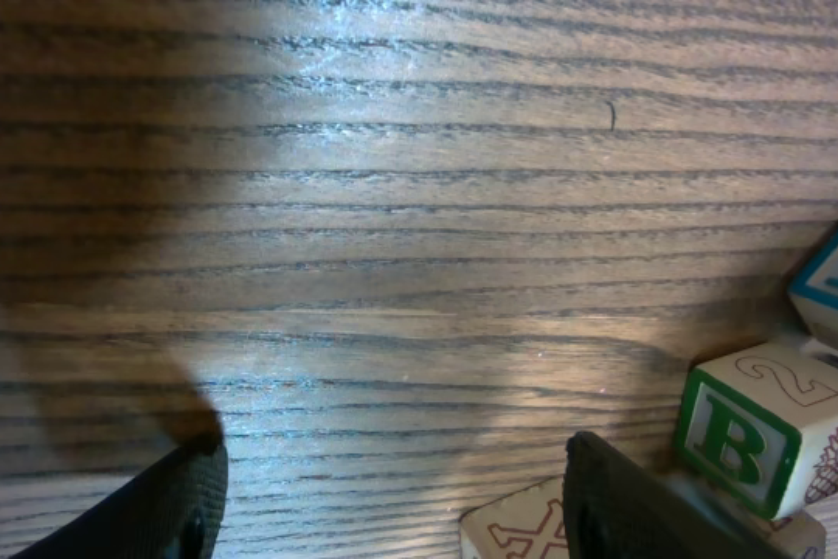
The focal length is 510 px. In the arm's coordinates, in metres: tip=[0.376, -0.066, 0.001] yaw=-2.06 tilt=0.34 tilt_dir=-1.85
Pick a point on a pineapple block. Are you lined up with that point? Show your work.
Pineapple block: at (778, 432)
Going straight down, the gripper lands at: (362, 421)
Error right in the picture ≈ 0.093 m
Error up in the picture ≈ -0.008 m
Picture right, in the arm's axes = (cos(yaw), sin(yaw)) = (cos(-2.06), sin(-2.06)) = (-0.470, -0.883)
Picture up, in the arm's axes = (-sin(yaw), cos(yaw)) = (0.883, -0.470)
Move = error right × picture right + error up × picture up = 0.093 × (-0.470, -0.883) + (-0.008) × (0.883, -0.470) = (-0.051, -0.078) m
New position = tip + move = (0.376, -0.066) + (-0.051, -0.078) = (0.325, -0.144) m
Length of the move = √((-0.051)² + (-0.078)²) = 0.093 m
Lined up (within 0.02 m)? 0.093 ≥ 0.02, so no
